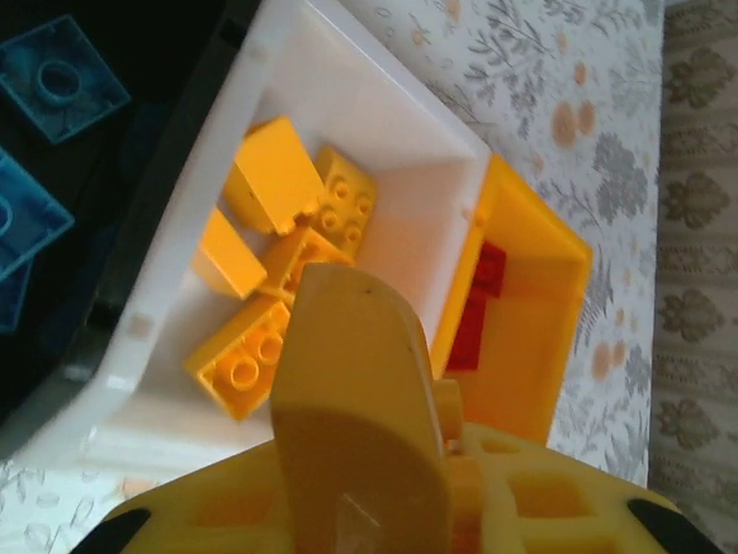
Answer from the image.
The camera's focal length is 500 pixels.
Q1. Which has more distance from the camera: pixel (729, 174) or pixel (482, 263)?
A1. pixel (729, 174)

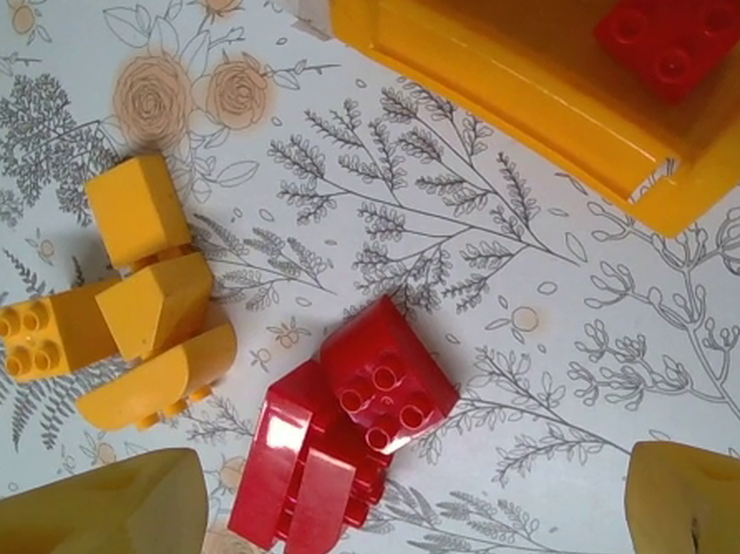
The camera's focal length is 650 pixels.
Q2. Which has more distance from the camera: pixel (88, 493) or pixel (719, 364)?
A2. pixel (719, 364)

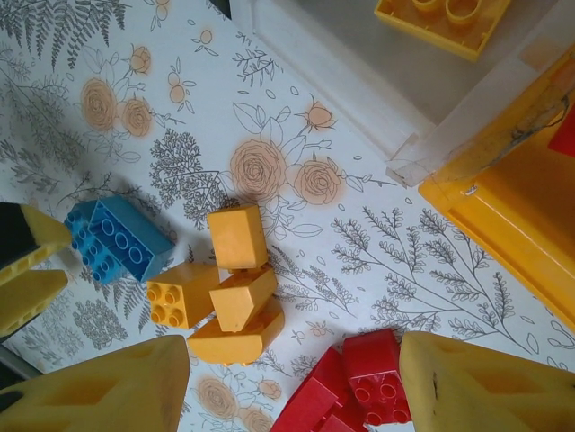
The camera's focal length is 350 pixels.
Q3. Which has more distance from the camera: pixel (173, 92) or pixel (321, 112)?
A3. pixel (173, 92)

